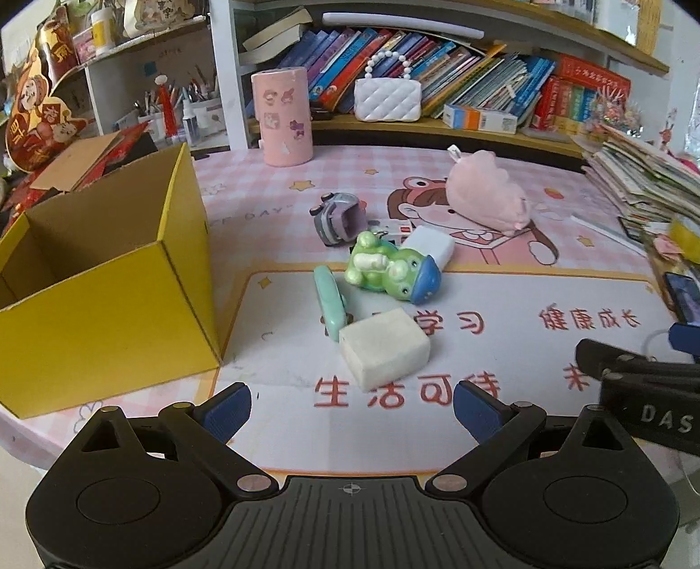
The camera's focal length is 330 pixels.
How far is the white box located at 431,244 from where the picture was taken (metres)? 0.310 metres.
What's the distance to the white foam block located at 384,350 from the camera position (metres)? 0.219 metres.
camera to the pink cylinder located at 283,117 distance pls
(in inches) 18.3 inches.
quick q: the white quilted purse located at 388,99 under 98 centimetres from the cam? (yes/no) Yes.
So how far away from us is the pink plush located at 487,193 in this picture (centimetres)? 34.8 centimetres.
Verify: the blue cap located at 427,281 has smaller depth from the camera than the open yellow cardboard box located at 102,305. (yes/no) No.
